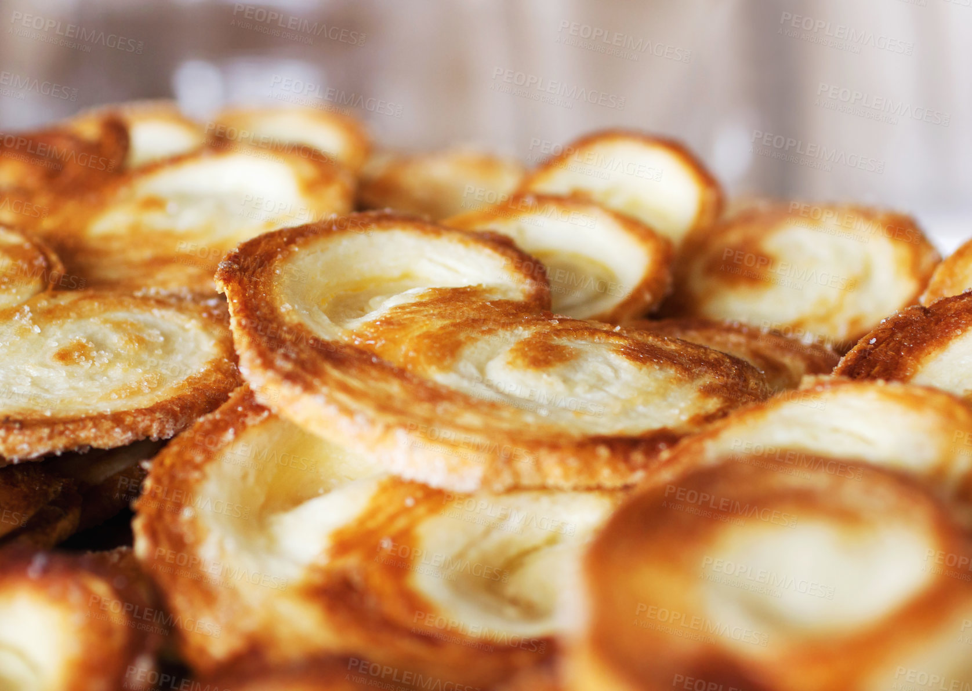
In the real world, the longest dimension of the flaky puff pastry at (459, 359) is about 3 inches.
